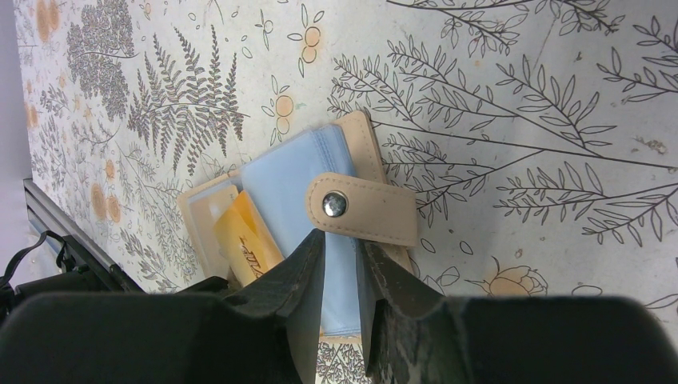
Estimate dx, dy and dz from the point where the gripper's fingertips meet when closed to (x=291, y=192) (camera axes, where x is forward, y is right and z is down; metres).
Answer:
(0.018, -0.024, -0.020)

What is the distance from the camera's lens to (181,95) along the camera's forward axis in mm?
235

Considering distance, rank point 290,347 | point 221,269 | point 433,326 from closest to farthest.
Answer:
point 433,326 → point 290,347 → point 221,269

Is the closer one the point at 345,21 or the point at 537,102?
the point at 537,102

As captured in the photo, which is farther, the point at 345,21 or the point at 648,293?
the point at 345,21

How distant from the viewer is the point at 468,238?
5.15 inches

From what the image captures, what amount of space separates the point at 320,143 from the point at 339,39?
47 mm

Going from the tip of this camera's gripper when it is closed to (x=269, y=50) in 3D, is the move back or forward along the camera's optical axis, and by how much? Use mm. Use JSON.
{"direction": "forward", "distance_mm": 30}

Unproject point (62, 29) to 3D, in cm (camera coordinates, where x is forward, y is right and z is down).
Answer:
(35.3, -28.9, -17.2)

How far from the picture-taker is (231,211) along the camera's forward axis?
0.649 ft

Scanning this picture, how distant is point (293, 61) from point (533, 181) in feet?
0.397

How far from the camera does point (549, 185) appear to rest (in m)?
0.112

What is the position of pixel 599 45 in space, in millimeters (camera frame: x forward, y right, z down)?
(100, 75, -44)

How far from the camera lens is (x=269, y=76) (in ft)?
0.597

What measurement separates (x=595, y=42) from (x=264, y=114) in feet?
0.480

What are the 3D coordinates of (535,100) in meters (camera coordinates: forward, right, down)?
(0.111, 0.062, -0.031)

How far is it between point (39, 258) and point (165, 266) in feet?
1.389

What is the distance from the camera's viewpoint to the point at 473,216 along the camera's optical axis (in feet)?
0.422

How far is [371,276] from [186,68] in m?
0.204

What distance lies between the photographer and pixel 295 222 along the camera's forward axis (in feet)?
0.553

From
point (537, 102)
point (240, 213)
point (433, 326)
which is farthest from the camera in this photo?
point (240, 213)

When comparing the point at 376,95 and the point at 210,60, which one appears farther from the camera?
the point at 210,60

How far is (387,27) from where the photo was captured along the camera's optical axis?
0.454 ft

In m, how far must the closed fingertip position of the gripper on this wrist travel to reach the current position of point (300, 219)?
0.027

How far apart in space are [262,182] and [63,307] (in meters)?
0.144

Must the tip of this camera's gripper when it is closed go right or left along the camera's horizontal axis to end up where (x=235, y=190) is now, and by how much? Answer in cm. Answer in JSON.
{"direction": "left", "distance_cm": 6.2}

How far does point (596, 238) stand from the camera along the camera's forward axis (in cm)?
10.7
